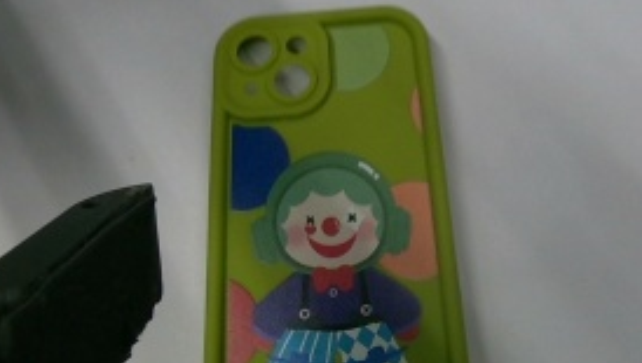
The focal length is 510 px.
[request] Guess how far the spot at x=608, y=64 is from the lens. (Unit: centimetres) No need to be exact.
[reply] 17 cm.
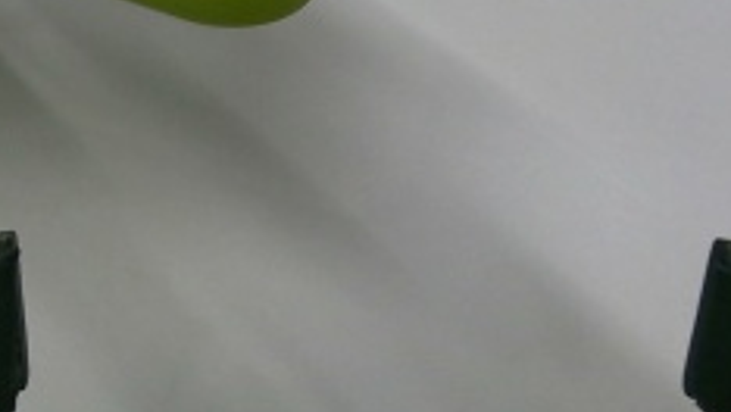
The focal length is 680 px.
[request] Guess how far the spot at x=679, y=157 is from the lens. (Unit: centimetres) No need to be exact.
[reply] 20 cm.
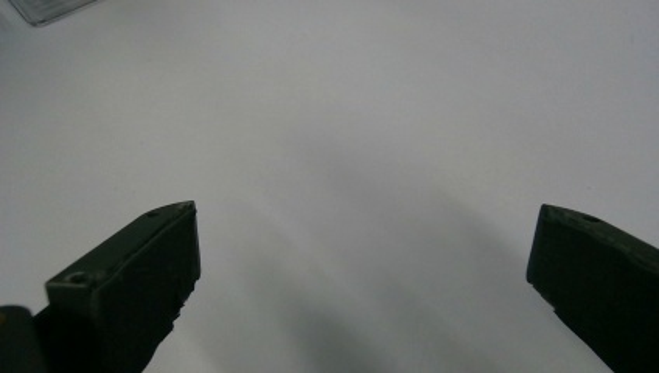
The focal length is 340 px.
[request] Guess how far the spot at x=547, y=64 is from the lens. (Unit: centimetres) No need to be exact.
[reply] 20 cm.
